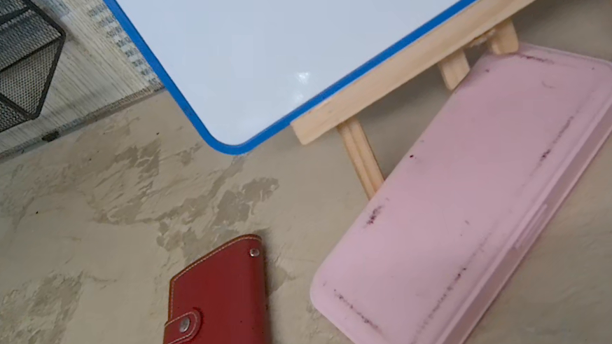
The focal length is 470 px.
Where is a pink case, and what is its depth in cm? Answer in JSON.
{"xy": [420, 266], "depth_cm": 25.4}
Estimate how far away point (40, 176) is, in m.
0.616
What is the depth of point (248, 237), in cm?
35.2
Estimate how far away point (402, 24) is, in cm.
25.8
